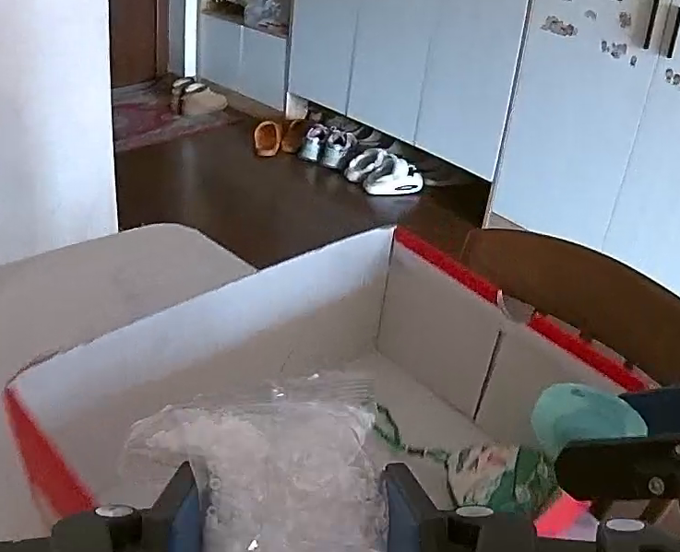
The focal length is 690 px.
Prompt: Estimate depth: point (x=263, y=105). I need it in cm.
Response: 283.5 centimetres.

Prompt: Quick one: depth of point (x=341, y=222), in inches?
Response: 88.7 inches.

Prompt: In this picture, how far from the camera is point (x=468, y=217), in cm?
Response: 234.3 centimetres.

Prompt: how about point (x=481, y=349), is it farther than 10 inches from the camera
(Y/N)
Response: Y.

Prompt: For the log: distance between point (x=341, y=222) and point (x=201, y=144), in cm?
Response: 77.9 centimetres.

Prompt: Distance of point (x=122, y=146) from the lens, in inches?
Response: 101.1 inches.

